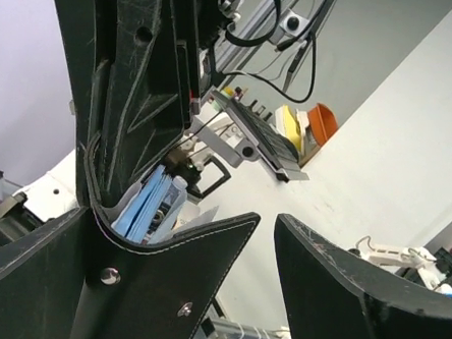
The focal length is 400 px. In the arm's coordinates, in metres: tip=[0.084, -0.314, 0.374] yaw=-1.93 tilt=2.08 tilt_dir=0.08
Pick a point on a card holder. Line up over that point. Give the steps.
Card holder: at (147, 296)
Going straight down, the gripper lands at: (161, 244)
Error right in the image ~ 0.009 m, after correcting for the viewing angle (in raw pixels, the point is left of the landing spot)
Error up in the image ~ 0.000 m
Image right, in the arm's axes = (cos(yaw), sin(yaw)) = (cos(-1.93), sin(-1.93)) = (-0.352, -0.936)
Image up, in the arm's axes = (-sin(yaw), cos(yaw)) = (0.936, -0.352)
Move = error right * image right + error up * image up = 0.009 * (-0.352, -0.936) + 0.000 * (0.936, -0.352) = (-0.003, -0.008) m
New position = tip + move = (0.084, -0.314) + (-0.003, -0.008) = (0.081, -0.322) m
Distance to move = sqrt((-0.003)**2 + (-0.008)**2) = 0.009 m
Already lined up (within 0.02 m)? 0.009 < 0.02, so yes
